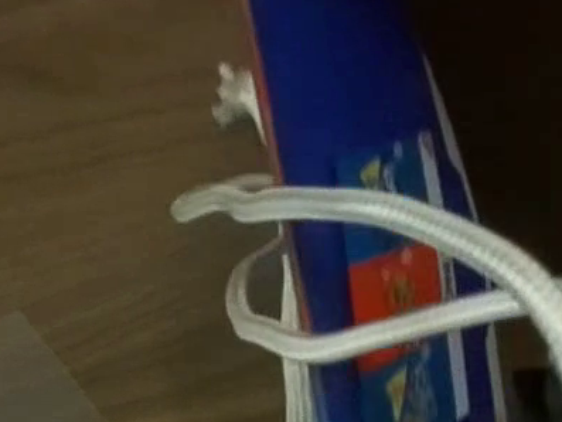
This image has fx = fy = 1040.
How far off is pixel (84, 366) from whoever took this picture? 0.524 metres
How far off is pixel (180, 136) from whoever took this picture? 0.482 metres
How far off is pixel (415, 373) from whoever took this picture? 0.291 metres
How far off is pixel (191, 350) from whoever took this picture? 0.513 metres
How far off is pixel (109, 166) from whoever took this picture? 0.491 metres
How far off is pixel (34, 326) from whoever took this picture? 0.521 metres
